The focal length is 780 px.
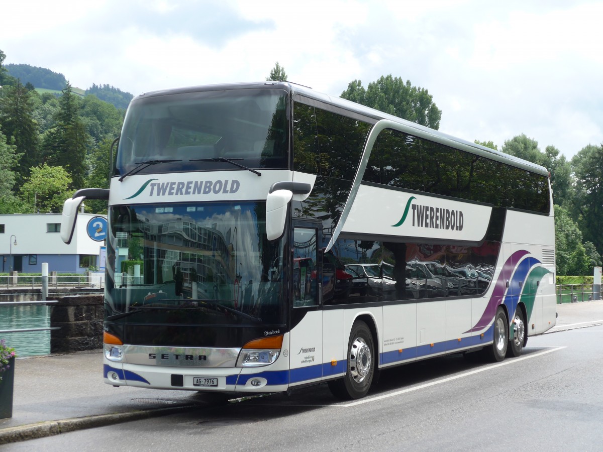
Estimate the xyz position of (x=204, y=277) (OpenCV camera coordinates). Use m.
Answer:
(-1.18, 0.63, 9.52)

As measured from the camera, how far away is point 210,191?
31.8 feet

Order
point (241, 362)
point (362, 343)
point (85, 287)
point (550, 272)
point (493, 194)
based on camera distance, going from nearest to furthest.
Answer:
point (241, 362) < point (362, 343) < point (493, 194) < point (550, 272) < point (85, 287)

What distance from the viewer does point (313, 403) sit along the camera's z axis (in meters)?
11.1

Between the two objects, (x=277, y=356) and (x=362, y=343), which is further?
(x=362, y=343)

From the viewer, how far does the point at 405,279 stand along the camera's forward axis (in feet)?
42.1

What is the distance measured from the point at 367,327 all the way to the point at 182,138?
402 cm

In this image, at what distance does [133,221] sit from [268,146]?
2015 mm

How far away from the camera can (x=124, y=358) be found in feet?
32.6

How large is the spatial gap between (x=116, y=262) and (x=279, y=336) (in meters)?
2.36

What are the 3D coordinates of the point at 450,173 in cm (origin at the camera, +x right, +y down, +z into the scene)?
(283, -99, 1470)

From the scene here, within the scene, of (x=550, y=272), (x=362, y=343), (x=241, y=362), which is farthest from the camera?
(x=550, y=272)

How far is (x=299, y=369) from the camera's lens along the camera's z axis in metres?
9.82

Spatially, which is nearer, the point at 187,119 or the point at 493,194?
the point at 187,119

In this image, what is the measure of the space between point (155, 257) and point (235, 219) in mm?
1134

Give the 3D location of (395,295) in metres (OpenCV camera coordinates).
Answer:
(1.50, 1.12, 12.48)

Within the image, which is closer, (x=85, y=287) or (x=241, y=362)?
(x=241, y=362)

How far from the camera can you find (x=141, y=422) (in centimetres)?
958

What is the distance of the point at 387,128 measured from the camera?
1252 centimetres

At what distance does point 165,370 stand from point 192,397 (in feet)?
6.51

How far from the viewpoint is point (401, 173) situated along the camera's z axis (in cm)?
1275

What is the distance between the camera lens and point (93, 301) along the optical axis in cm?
1511

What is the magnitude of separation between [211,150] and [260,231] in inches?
50.8
